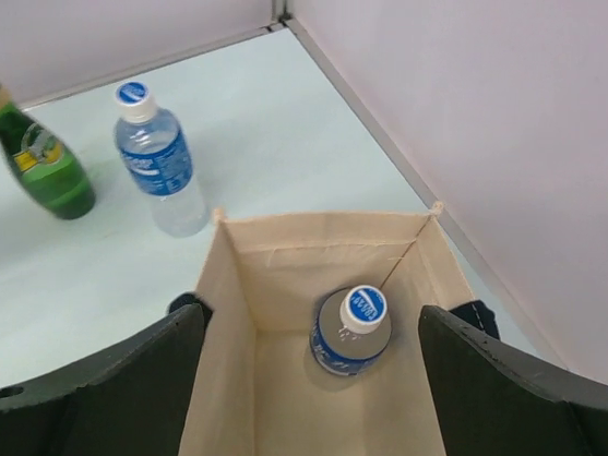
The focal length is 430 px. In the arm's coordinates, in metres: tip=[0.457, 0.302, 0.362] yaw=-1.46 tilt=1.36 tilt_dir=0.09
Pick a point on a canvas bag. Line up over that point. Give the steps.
Canvas bag: at (288, 442)
Spot straight below the gripper: (279, 425)
Gap right in the picture ≈ 0.010 m
Gap up in the picture ≈ -0.016 m
Picture right, in the arm's axes = (cos(yaw), sin(yaw)) = (cos(-1.46), sin(-1.46)) = (0.111, -0.994)
Picture up, in the arm's axes = (-sin(yaw), cos(yaw)) = (0.994, 0.111)
Move = gap right × picture right + gap up × picture up = 0.010 × (0.111, -0.994) + (-0.016) × (0.994, 0.111) = (-0.015, -0.012) m
New position = tip + move = (0.457, 0.302) + (-0.015, -0.012) = (0.442, 0.290) m
Length of the move = √((-0.015)² + (-0.012)²) = 0.019 m
Lined up already (within 0.02 m)? 0.019 < 0.02, so yes
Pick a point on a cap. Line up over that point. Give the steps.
Cap: at (364, 308)
Spot straight below the gripper: (279, 425)
Gap right in the picture ≈ 0.050 m
Gap up in the picture ≈ 0.056 m
Picture right, in the arm's axes = (cos(yaw), sin(yaw)) = (cos(-1.46), sin(-1.46)) = (0.111, -0.994)
Picture up, in the arm's axes = (-sin(yaw), cos(yaw)) = (0.994, 0.111)
Move = gap right × picture right + gap up × picture up = 0.050 × (0.111, -0.994) + 0.056 × (0.994, 0.111) = (0.061, -0.043) m
New position = tip + move = (0.457, 0.302) + (0.061, -0.043) = (0.518, 0.259) m
Length of the move = √(0.061² + (-0.043)²) = 0.075 m
Lined up already (within 0.02 m)? 0.075 ≥ 0.02, so no
